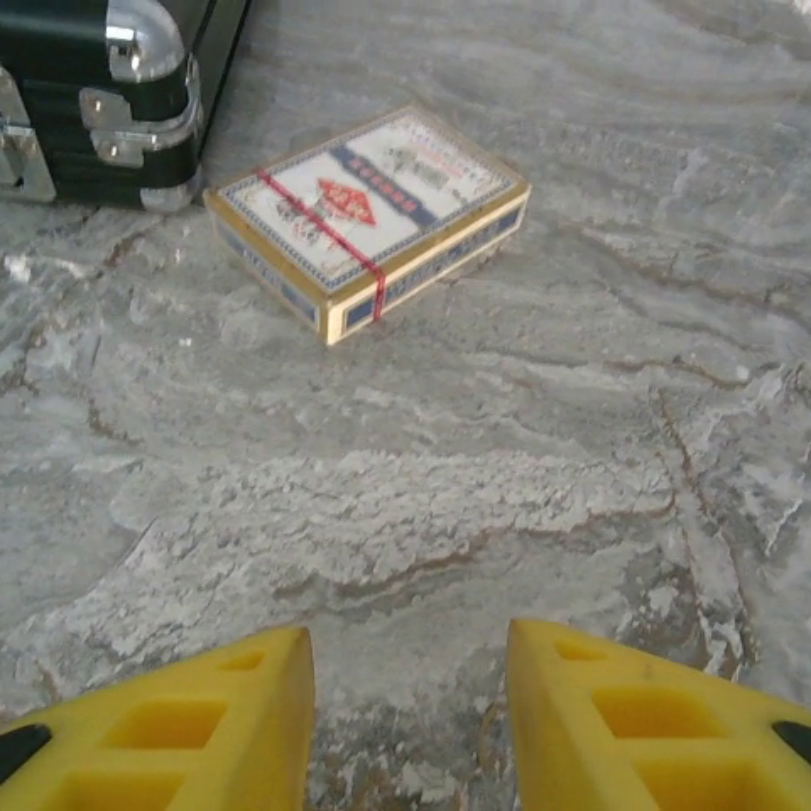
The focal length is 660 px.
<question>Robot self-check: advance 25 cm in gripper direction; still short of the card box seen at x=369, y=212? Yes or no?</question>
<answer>no</answer>
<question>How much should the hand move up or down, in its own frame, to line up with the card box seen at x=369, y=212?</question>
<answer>up 4.0 cm</answer>
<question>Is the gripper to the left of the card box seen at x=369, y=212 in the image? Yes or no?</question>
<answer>no</answer>
